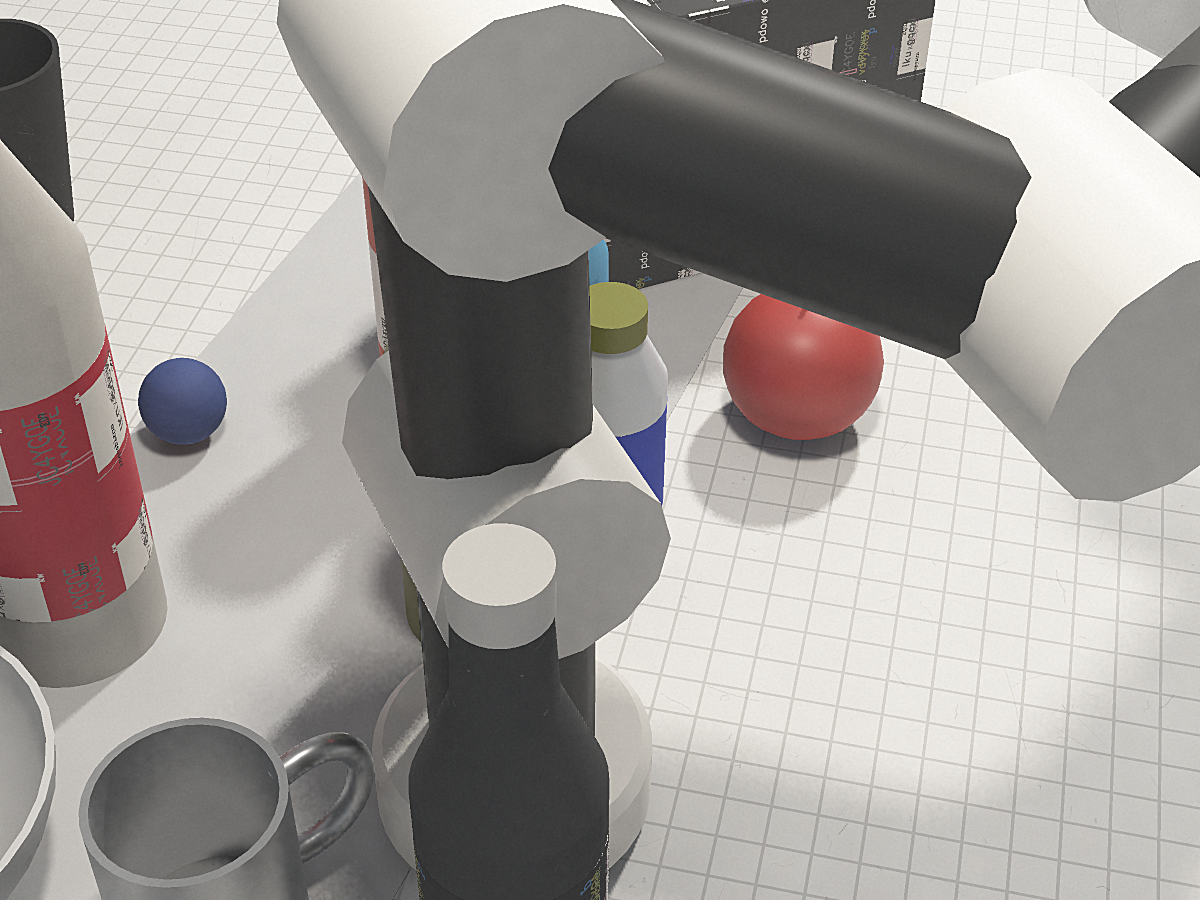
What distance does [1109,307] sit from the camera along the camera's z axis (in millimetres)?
440

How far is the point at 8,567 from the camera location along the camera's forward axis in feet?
2.33

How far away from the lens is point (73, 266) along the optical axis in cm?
65.1

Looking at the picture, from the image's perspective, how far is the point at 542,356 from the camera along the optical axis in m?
0.54

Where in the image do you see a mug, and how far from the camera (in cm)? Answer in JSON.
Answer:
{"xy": [212, 812], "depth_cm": 67.5}

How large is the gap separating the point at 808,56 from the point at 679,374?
165 mm

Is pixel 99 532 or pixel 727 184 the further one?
pixel 99 532

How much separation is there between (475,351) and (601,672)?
22.5 centimetres

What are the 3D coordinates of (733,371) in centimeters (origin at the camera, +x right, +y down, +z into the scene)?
(6.0, -3.5, 84.3)

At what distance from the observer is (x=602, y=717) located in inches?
27.68

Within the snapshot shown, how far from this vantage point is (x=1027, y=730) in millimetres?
745

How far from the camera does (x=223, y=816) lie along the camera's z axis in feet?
2.22

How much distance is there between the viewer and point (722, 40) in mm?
481

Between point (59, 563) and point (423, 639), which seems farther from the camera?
point (59, 563)

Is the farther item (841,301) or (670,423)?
(670,423)

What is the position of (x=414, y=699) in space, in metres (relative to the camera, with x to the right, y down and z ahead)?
(-0.071, 0.095, 0.709)

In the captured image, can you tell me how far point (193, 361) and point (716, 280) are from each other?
0.889ft

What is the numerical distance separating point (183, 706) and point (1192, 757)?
1.319 ft

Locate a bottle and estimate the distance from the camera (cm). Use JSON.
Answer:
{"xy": [507, 740], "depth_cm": 51.8}
